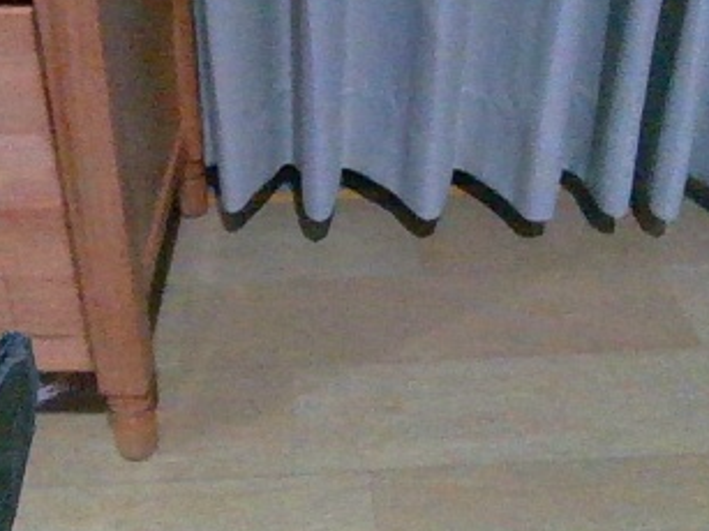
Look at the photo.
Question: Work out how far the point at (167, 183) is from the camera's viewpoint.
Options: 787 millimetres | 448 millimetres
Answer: 787 millimetres

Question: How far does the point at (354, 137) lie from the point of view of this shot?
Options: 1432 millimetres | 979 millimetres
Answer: 979 millimetres

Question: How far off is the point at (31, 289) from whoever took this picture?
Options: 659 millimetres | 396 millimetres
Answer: 659 millimetres

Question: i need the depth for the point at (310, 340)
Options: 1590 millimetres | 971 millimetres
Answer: 971 millimetres

